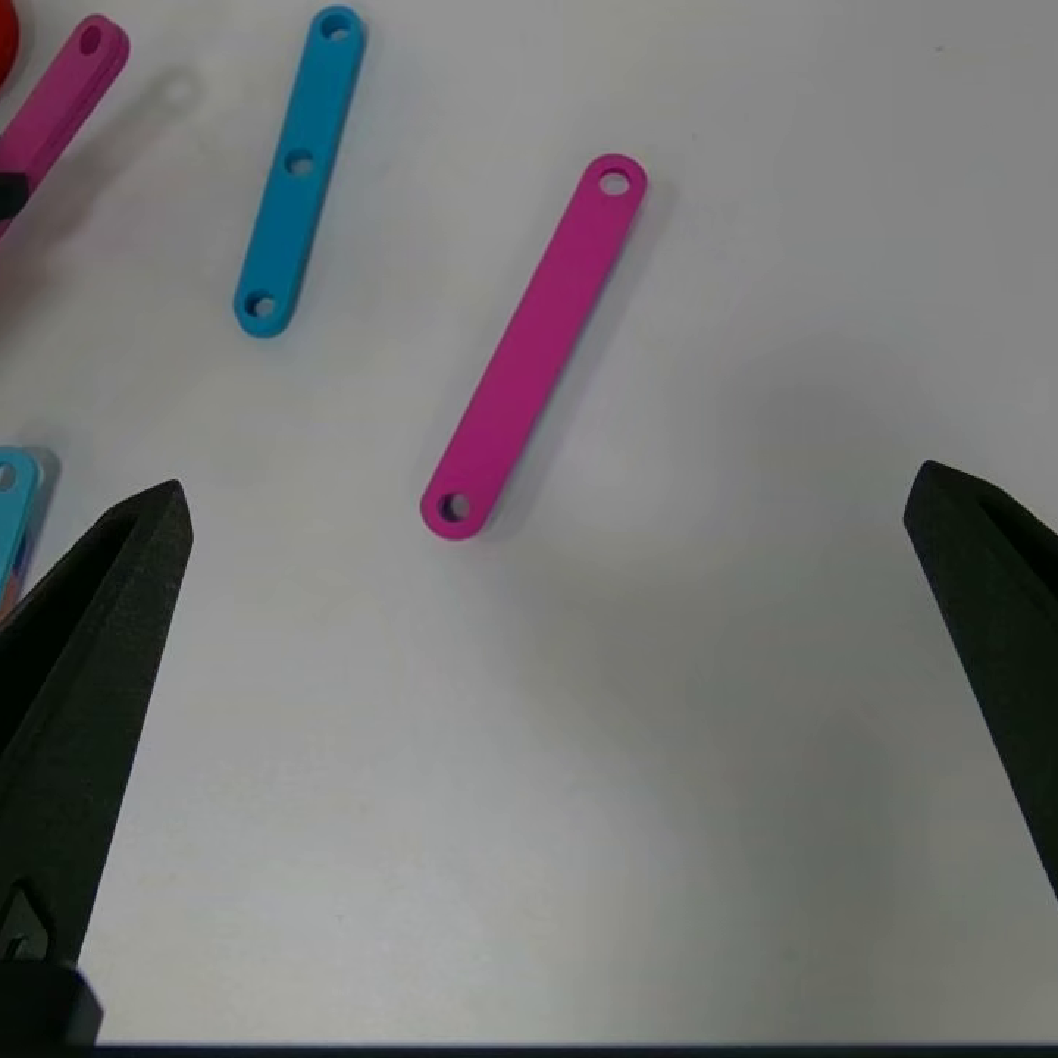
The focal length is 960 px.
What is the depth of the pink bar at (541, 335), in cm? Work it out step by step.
Real size ~ 13.0 cm
Opposite edges: (442, 535), (630, 158)
Size in the image = sqrt((630 - 442)**2 + (535 - 158)**2) = 421 px
Depth = focal length * real size / size in the image = 960 * 13.0 / 421 = 29.6 cm
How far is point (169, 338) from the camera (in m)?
0.310
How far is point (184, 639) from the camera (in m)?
0.290
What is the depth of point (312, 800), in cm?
27.6
